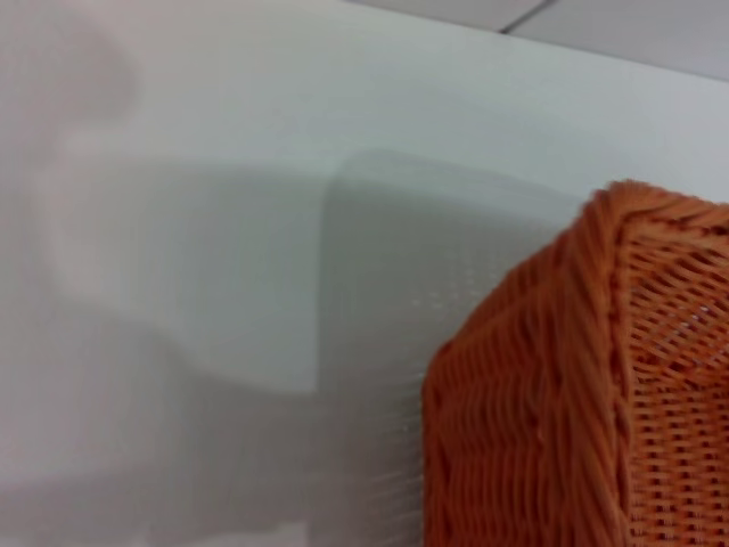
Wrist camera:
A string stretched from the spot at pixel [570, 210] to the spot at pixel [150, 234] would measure 206 mm.
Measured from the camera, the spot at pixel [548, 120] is 351 mm away.
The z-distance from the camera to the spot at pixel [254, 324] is 248 mm.
